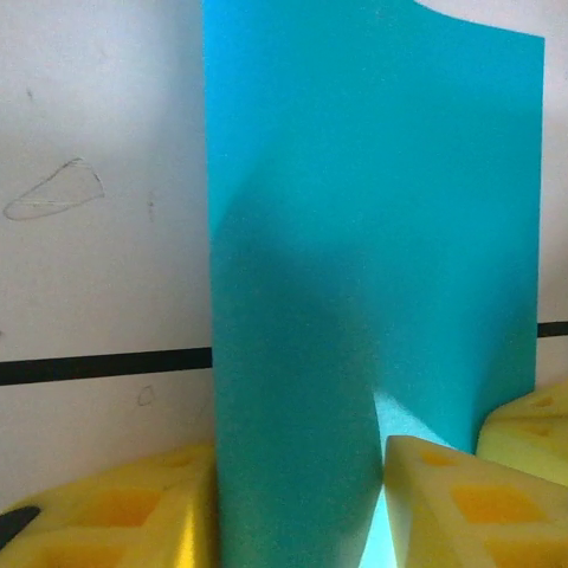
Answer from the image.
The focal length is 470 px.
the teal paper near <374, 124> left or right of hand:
right
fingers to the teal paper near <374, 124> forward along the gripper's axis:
1 inch
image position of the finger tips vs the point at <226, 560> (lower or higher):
higher
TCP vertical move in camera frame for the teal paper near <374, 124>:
up
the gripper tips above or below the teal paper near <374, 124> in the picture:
below
